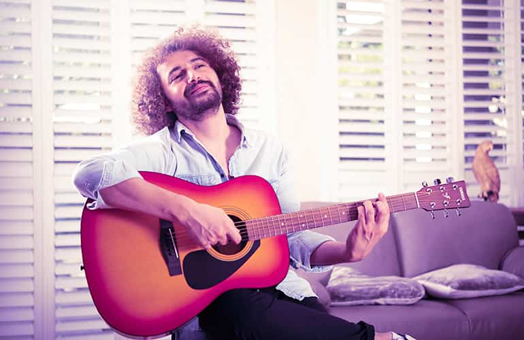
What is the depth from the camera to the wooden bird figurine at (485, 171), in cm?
311.9
